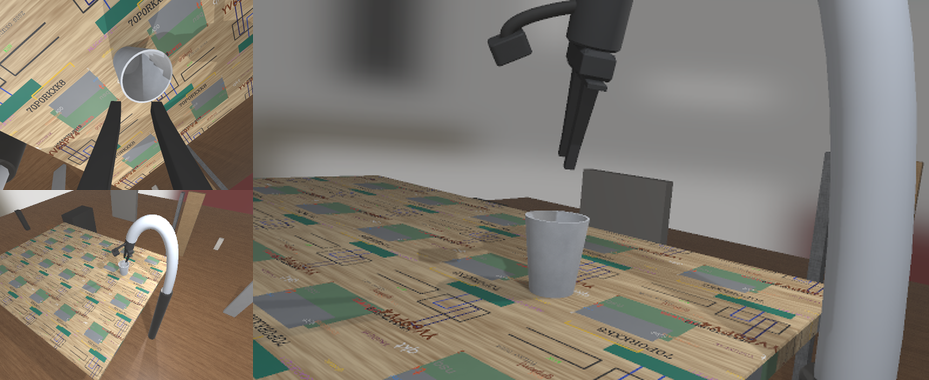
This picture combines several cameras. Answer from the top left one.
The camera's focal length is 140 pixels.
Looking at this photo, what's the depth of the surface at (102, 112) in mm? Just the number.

348

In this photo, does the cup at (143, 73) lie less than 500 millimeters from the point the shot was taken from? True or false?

true

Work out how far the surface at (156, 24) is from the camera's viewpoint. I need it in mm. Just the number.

292

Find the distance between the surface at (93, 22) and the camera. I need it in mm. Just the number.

257

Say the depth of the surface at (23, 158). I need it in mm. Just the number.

1304

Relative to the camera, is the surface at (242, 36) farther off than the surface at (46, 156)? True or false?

false

